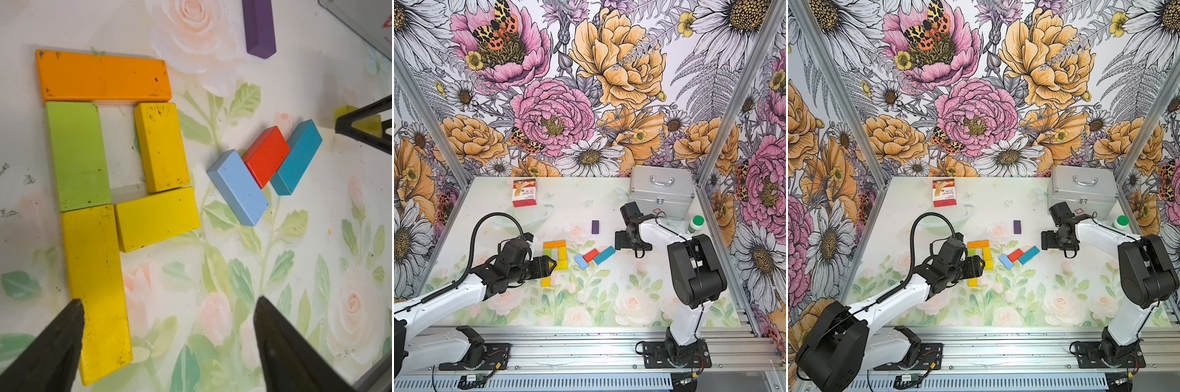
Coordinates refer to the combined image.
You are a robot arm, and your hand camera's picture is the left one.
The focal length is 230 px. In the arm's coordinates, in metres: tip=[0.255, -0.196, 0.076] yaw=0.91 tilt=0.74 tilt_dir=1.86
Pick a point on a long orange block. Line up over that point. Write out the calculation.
Long orange block: at (103, 75)
Spot straight below the gripper: (122, 272)
Offset right in the picture ≈ -0.018 m
Offset up in the picture ≈ 0.120 m
Picture right, in the arm's axes = (cos(yaw), sin(yaw)) = (cos(0.91), sin(0.91)) = (0.614, 0.790)
Picture up, in the arm's axes = (-sin(yaw), cos(yaw)) = (-0.790, 0.614)
Move = offset right × picture right + offset up × picture up = -0.018 × (0.614, 0.790) + 0.120 × (-0.790, 0.614) = (-0.106, 0.059) m
Goal = tip + move = (0.255, -0.196) + (-0.106, 0.059) = (0.149, -0.137) m
Distance to move = √((-0.106)² + 0.059²) = 0.121 m
Lined up already (within 0.02 m)? 0.121 ≥ 0.02, so no
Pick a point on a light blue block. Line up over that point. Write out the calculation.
Light blue block: at (237, 188)
Spot straight below the gripper: (122, 272)
Offset right in the picture ≈ 0.095 m
Offset up in the picture ≈ 0.056 m
Picture right, in the arm's axes = (cos(yaw), sin(yaw)) = (cos(0.91), sin(0.91)) = (0.614, 0.790)
Picture up, in the arm's axes = (-sin(yaw), cos(yaw)) = (-0.790, 0.614)
Move = offset right × picture right + offset up × picture up = 0.095 × (0.614, 0.790) + 0.056 × (-0.790, 0.614) = (0.014, 0.109) m
Goal = tip + move = (0.255, -0.196) + (0.014, 0.109) = (0.269, -0.087) m
Distance to move = √(0.014² + 0.109²) = 0.110 m
Lined up already (within 0.02 m)? 0.110 ≥ 0.02, so no
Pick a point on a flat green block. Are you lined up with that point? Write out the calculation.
Flat green block: at (78, 155)
Spot straight below the gripper: (122, 272)
Offset right in the picture ≈ -0.032 m
Offset up in the picture ≈ 0.069 m
Picture right, in the arm's axes = (cos(yaw), sin(yaw)) = (cos(0.91), sin(0.91)) = (0.614, 0.790)
Picture up, in the arm's axes = (-sin(yaw), cos(yaw)) = (-0.790, 0.614)
Move = offset right × picture right + offset up × picture up = -0.032 × (0.614, 0.790) + 0.069 × (-0.790, 0.614) = (-0.074, 0.017) m
Goal = tip + move = (0.255, -0.196) + (-0.074, 0.017) = (0.181, -0.179) m
Distance to move = √((-0.074)² + 0.017²) = 0.076 m
Lined up (within 0.02 m)? 0.076 ≥ 0.02, so no
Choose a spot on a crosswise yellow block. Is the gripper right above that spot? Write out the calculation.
Crosswise yellow block: at (157, 219)
Spot straight below the gripper: (122, 272)
Offset right in the picture ≈ 0.020 m
Offset up in the picture ≈ 0.033 m
Picture right, in the arm's axes = (cos(yaw), sin(yaw)) = (cos(0.91), sin(0.91)) = (0.614, 0.790)
Picture up, in the arm's axes = (-sin(yaw), cos(yaw)) = (-0.790, 0.614)
Move = offset right × picture right + offset up × picture up = 0.020 × (0.614, 0.790) + 0.033 × (-0.790, 0.614) = (-0.014, 0.036) m
Goal = tip + move = (0.255, -0.196) + (-0.014, 0.036) = (0.241, -0.160) m
Distance to move = √((-0.014)² + 0.036²) = 0.039 m
Lined up (within 0.02 m)? 0.039 ≥ 0.02, so no
